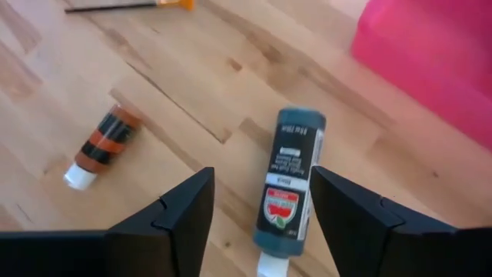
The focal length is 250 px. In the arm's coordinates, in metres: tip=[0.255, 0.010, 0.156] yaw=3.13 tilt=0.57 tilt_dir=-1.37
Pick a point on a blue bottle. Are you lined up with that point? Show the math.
Blue bottle: pixel (284, 214)
Going straight down, the gripper lands at: (273, 182)
Error right in the image ≈ 0.009 m
Error up in the image ≈ -0.027 m
Image right, in the arm's axes = (cos(yaw), sin(yaw)) = (cos(3.13), sin(3.13)) = (-1.000, 0.012)
Image up, in the arm's axes = (-sin(yaw), cos(yaw)) = (-0.012, -1.000)
Move = error right × image right + error up × image up = 0.009 × (-1.000, 0.012) + (-0.027) × (-0.012, -1.000) = (-0.009, 0.027) m
Target = tip + move = (0.255, 0.010) + (-0.009, 0.027) = (0.246, 0.037) m
Distance to move = √((-0.009)² + 0.027²) = 0.028 m
Lined up (within 0.02 m)? 0.028 ≥ 0.02, so no
